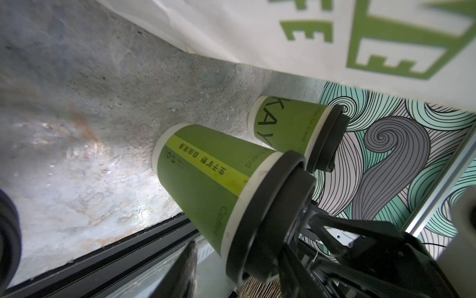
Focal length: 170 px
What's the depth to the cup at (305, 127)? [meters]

0.208 metres

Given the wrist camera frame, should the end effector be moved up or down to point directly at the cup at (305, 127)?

Up

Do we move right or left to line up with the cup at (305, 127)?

Right

